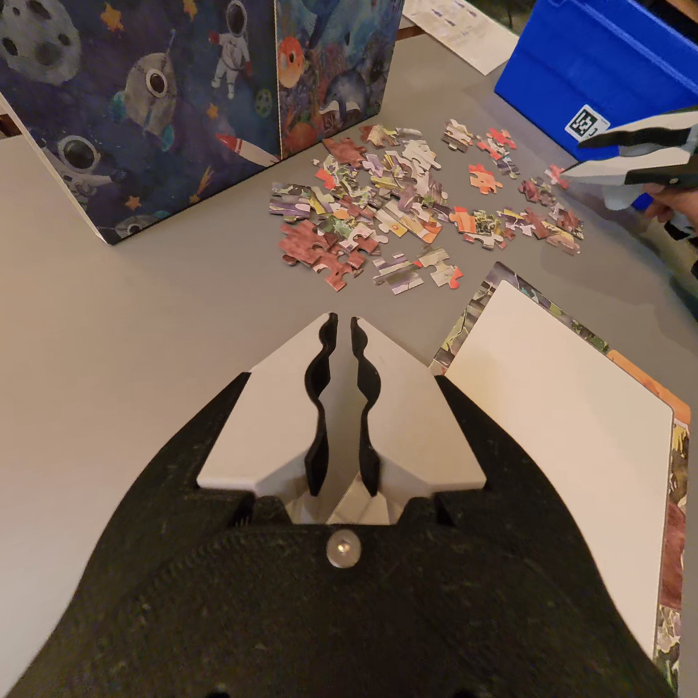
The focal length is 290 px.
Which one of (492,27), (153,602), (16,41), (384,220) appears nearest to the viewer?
(153,602)

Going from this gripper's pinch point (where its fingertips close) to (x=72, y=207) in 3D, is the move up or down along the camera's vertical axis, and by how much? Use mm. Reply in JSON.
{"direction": "up", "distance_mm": 75}

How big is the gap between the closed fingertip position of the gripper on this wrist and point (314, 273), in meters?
0.079

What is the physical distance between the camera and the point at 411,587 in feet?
0.150

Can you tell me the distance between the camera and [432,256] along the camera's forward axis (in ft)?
0.831

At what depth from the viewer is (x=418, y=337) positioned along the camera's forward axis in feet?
0.715

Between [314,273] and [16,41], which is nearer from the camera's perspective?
[16,41]

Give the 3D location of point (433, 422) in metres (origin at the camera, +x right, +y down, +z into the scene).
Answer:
(0.023, 0.020, 0.079)

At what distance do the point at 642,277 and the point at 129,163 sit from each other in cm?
48.3

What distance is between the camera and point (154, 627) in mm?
42

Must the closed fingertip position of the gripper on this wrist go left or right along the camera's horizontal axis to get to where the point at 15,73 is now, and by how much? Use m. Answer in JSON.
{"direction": "left", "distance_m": 0.129}

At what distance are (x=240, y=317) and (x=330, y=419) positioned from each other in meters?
0.086

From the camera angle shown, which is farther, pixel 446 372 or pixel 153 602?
pixel 446 372

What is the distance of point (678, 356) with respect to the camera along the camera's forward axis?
29.0 cm

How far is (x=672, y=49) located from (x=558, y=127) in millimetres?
216

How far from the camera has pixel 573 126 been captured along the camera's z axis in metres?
0.384

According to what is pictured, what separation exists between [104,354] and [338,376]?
0.130 meters

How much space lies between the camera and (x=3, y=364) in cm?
14.4

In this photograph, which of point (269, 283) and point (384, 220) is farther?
point (384, 220)

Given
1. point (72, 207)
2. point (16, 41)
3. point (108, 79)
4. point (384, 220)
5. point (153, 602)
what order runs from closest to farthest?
point (153, 602) → point (16, 41) → point (108, 79) → point (72, 207) → point (384, 220)

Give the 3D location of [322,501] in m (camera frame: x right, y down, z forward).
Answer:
(-0.014, 0.082, 0.158)

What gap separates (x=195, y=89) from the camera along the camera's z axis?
0.166m

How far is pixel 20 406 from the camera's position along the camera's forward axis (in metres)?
0.140

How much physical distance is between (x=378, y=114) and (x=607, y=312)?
1.031 feet

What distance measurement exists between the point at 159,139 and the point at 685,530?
0.434m

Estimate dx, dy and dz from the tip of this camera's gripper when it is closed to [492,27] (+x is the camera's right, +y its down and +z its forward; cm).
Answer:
(25.3, -55.2, 36.3)

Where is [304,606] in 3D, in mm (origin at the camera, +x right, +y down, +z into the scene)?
(-7, 38, 44)
